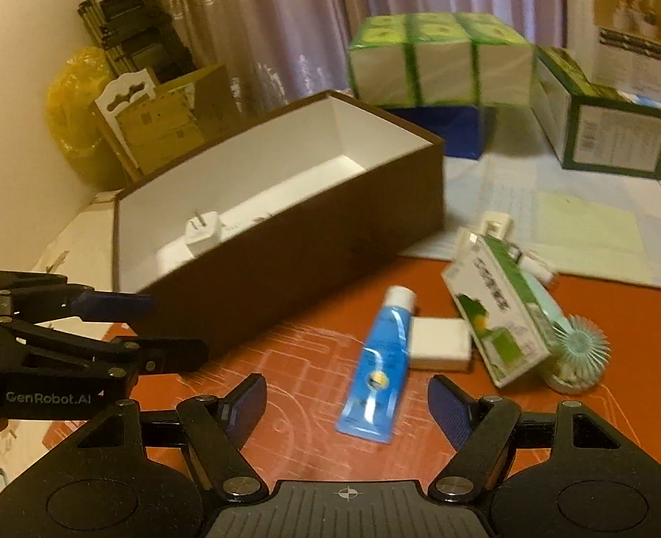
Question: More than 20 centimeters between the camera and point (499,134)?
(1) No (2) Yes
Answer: 2

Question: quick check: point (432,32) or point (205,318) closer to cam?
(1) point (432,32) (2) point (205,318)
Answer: 2

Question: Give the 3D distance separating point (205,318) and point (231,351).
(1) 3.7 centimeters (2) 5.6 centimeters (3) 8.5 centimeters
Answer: 2

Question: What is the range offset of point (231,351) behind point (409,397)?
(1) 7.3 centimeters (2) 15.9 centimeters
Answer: 1

